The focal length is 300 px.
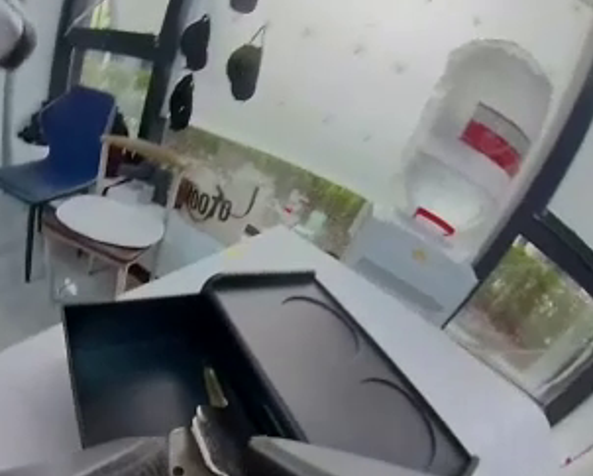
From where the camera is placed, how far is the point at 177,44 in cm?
129.1

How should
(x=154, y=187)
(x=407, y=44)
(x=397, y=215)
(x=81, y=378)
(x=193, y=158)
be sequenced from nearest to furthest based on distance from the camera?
(x=81, y=378)
(x=397, y=215)
(x=407, y=44)
(x=154, y=187)
(x=193, y=158)

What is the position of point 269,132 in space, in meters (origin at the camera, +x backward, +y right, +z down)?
(-1.386, -0.109, -0.493)

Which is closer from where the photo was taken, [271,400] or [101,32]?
[271,400]

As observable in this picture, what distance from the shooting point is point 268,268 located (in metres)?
0.466

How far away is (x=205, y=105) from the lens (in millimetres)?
1410

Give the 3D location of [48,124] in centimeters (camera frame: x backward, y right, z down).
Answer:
(-113.4, -119.8, -64.5)

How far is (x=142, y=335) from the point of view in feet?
0.728

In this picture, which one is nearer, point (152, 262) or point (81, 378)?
point (81, 378)

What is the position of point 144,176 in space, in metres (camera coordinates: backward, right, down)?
(-1.322, -0.725, -0.329)

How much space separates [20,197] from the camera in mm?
834

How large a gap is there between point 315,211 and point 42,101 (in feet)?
6.321

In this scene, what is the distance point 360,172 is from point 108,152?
106.5cm

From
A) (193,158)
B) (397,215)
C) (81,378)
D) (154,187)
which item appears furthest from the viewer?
(193,158)

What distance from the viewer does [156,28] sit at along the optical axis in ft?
4.458

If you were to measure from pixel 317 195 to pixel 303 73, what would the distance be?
54.3cm

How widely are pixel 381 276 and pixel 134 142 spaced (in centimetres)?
99.0

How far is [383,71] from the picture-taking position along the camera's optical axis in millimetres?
1193

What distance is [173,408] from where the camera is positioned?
192 mm

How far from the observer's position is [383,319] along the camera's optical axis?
505 mm

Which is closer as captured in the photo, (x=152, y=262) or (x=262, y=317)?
(x=262, y=317)

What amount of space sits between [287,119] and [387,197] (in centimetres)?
55.5

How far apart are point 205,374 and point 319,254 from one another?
41.0 cm
